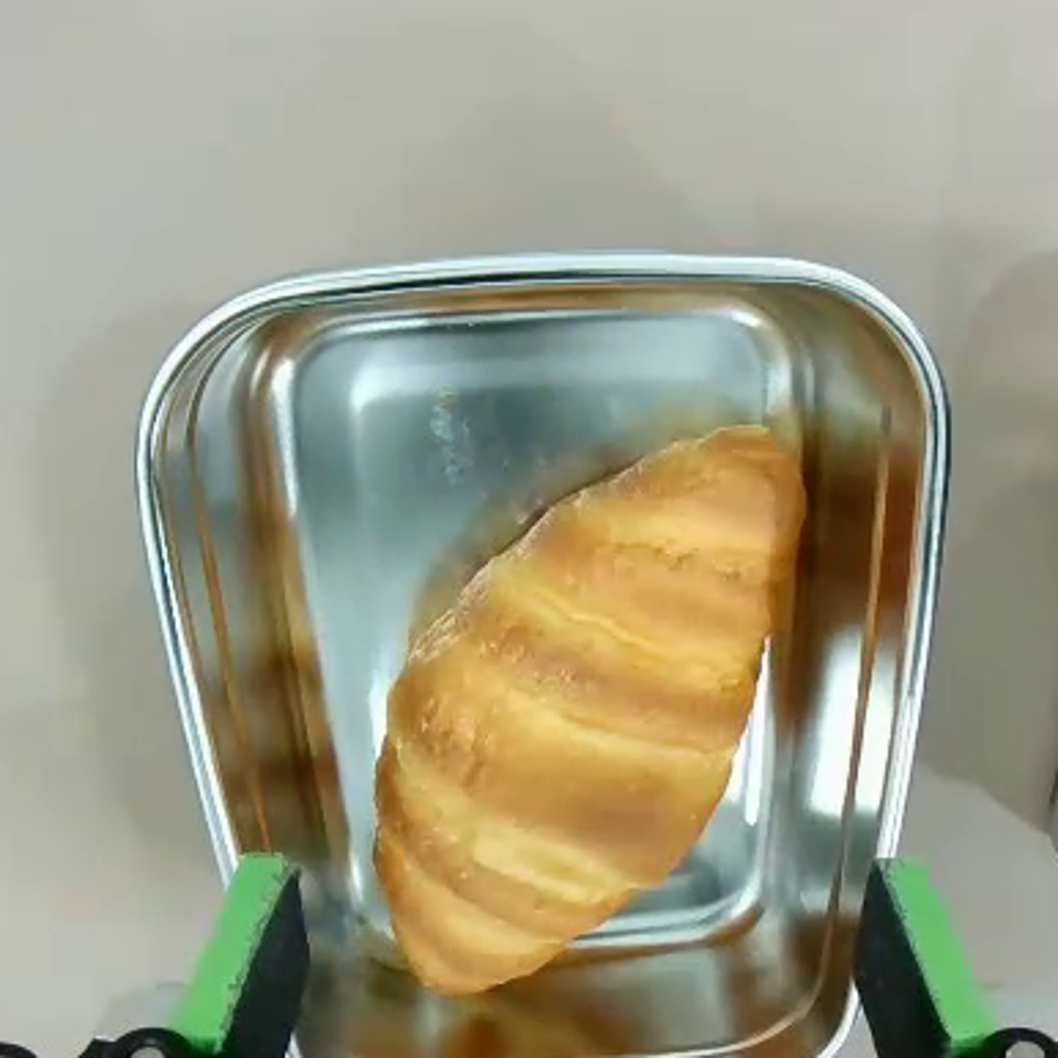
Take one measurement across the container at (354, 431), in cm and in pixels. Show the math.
Actual size ≈ 12.7 cm
Opposite edges: (185, 716), (926, 656)
Size in pixels = sqrt((926 - 185)^2 + (716 - 656)^2) = 743 px
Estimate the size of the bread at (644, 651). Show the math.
Actual size ≈ 12.1 cm
Opposite edges: (389, 907), (802, 494)
Size in pixels = sqrt((802 - 389)^2 + (907 - 494)^2) = 584 px
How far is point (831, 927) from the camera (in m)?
0.205
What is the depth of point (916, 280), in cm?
19.5
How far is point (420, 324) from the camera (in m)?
0.187
